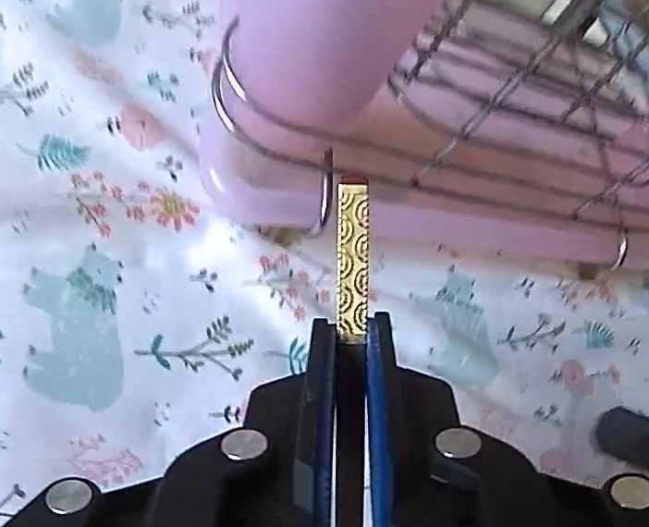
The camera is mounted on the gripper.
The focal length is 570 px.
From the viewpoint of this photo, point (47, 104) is 225 mm away.
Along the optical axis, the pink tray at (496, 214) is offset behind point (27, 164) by 43 mm.
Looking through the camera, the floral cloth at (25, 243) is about 203 mm away.
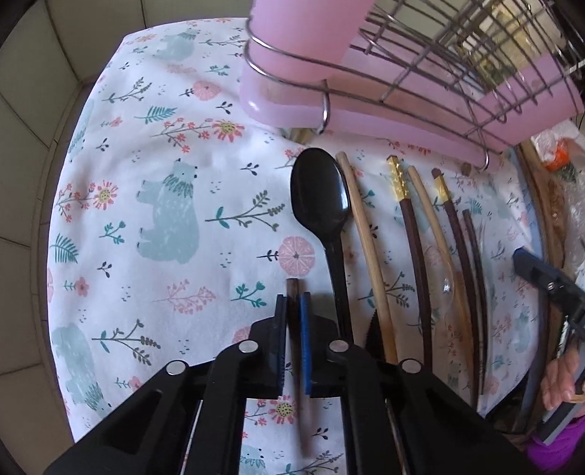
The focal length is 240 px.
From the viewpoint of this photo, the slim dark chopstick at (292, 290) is 127 mm away.
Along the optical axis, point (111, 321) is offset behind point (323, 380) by 34 mm.
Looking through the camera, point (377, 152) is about 164 mm away.
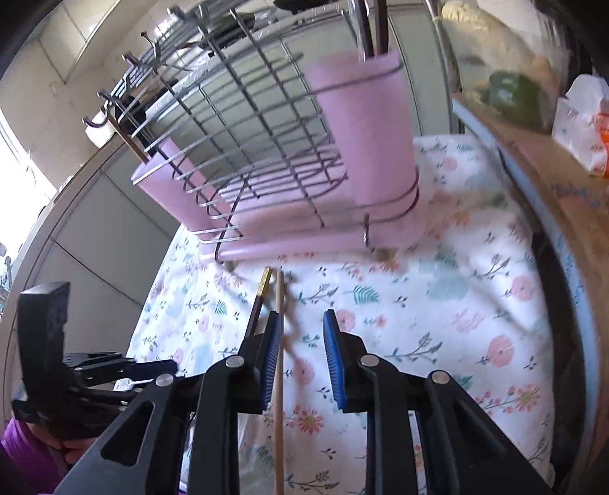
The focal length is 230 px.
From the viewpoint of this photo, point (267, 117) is 843 mm away.
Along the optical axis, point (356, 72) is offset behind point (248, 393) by 30 mm.
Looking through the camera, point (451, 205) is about 198 mm away.
